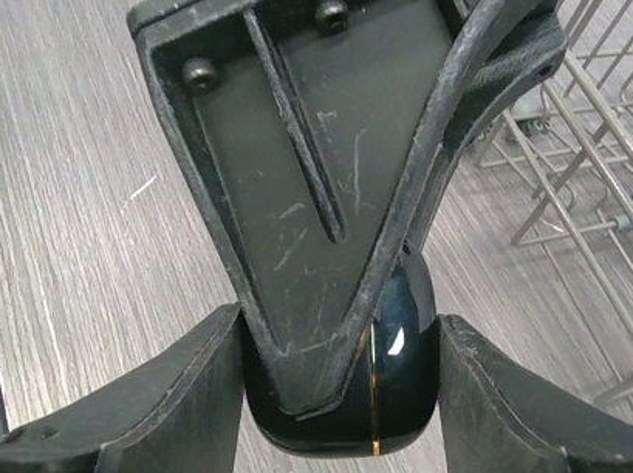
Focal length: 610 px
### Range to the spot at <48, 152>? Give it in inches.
~15.8 in.

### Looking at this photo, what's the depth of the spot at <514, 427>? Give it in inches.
~3.0 in.

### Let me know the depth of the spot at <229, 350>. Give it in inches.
~5.0 in.

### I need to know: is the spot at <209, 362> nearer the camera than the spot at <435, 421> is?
Yep.

